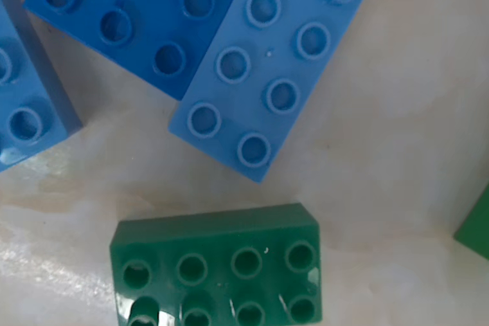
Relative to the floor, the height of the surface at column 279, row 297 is 0.024 metres.
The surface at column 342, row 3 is 0.022 metres above the floor.
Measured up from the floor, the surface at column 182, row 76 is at 0.020 metres.
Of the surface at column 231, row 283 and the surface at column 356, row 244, the surface at column 231, row 283 is higher.
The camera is 0.145 metres above the floor.
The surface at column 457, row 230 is 0.000 metres above the floor.
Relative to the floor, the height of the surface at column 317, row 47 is 0.020 metres.
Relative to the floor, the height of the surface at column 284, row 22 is 0.020 metres.
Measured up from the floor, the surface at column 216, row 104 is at 0.021 metres.
